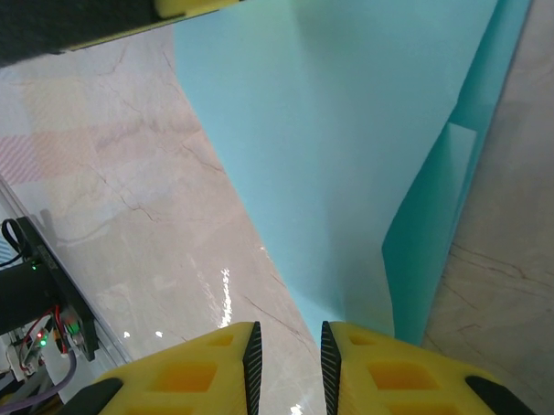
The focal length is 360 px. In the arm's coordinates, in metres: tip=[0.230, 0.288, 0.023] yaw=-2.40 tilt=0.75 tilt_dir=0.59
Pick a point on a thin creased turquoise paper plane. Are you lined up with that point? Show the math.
Thin creased turquoise paper plane: at (323, 88)
Spot straight below the gripper: (327, 311)
Gap right in the picture ≈ -0.002 m
Gap up in the picture ≈ 0.061 m
Picture right, in the arm's axes = (cos(yaw), sin(yaw)) = (cos(-2.40), sin(-2.40)) = (-0.737, -0.675)
Picture up, in the arm's axes = (-sin(yaw), cos(yaw)) = (0.675, -0.737)
Move = gap right × picture right + gap up × picture up = -0.002 × (-0.737, -0.675) + 0.061 × (0.675, -0.737) = (0.043, -0.044) m
Goal = tip + move = (0.230, 0.288) + (0.043, -0.044) = (0.273, 0.244) m
Distance to move = √(0.043² + (-0.044)²) = 0.062 m
Lined up (within 0.02 m)? 0.062 ≥ 0.02, so no
